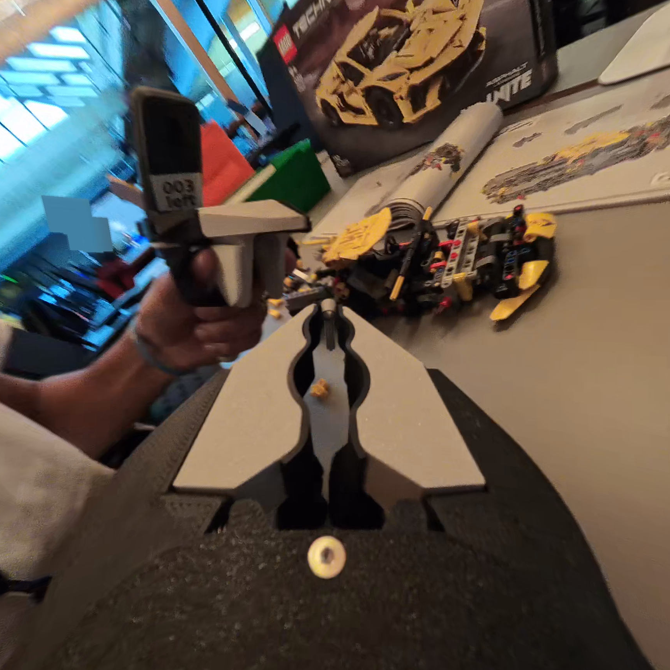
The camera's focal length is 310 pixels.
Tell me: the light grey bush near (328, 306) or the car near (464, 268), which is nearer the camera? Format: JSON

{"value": "light grey bush"}

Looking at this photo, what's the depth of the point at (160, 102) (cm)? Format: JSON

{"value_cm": 21.8}

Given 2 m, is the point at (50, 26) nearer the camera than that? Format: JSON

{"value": false}

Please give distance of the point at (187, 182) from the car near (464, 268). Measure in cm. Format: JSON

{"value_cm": 23.0}

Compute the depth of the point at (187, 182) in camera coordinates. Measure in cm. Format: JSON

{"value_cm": 25.3}

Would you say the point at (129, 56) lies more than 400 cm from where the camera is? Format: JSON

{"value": true}

